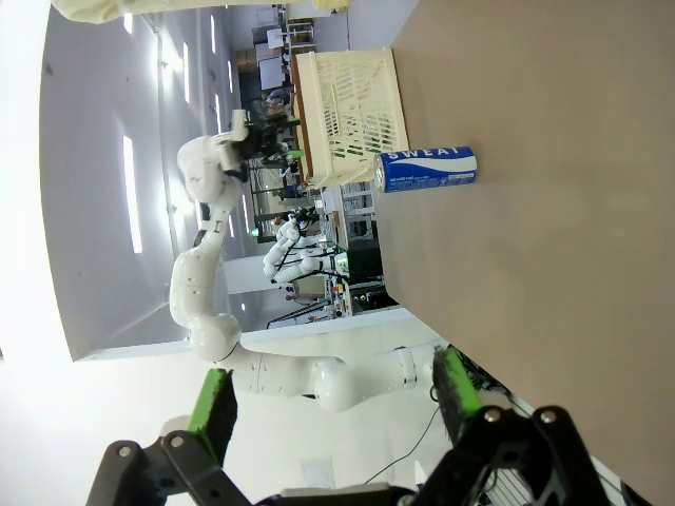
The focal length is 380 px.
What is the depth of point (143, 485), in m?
0.084
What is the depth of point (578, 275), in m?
0.305
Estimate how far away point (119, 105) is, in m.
2.769
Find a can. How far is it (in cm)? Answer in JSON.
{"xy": [402, 171], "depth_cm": 45.7}
